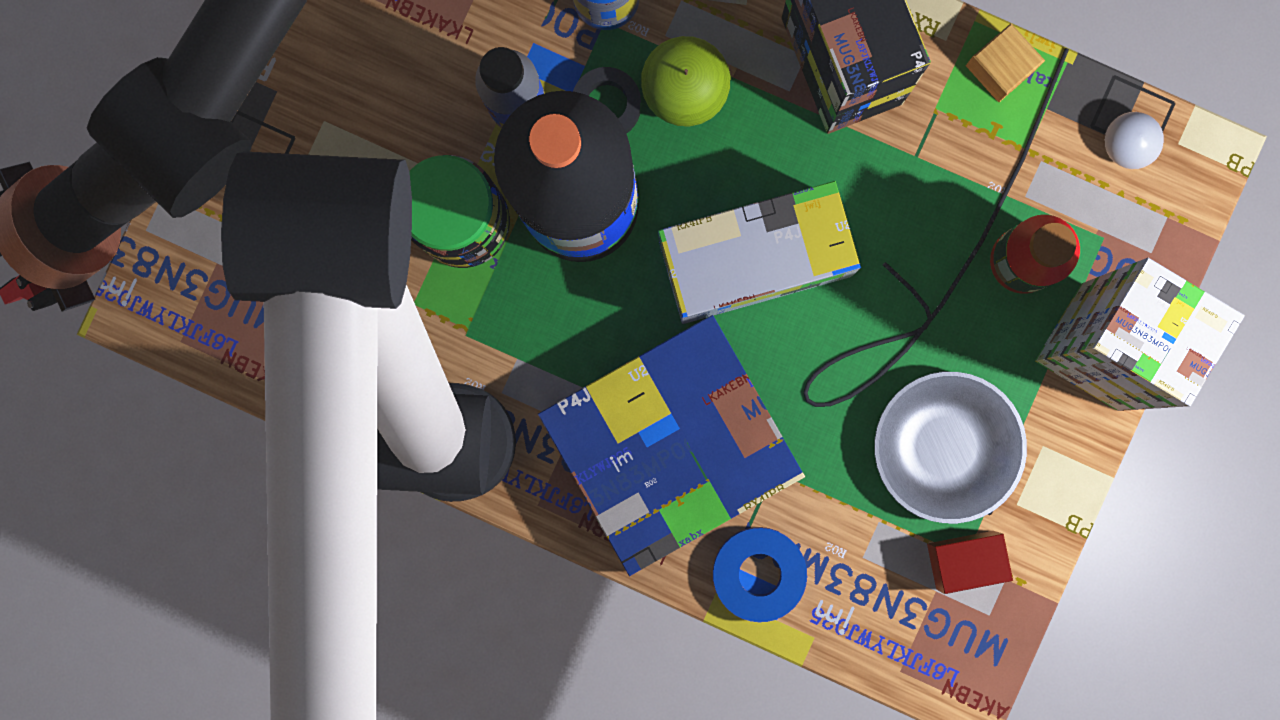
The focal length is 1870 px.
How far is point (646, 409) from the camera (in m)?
1.37
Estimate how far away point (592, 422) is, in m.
1.37
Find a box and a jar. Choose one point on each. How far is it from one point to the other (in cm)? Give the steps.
Box: pixel (758, 252), depth ≈ 134.6 cm
Jar: pixel (457, 211), depth ≈ 130.8 cm
Offset in the image plane ≈ 21.5 cm
Depth offset = 134.6 − 130.8 = 3.8 cm
Distance = √(offset in the image plane² + depth offset²) = √(21.5² + 3.8²) = 21.8 cm
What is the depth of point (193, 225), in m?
1.43
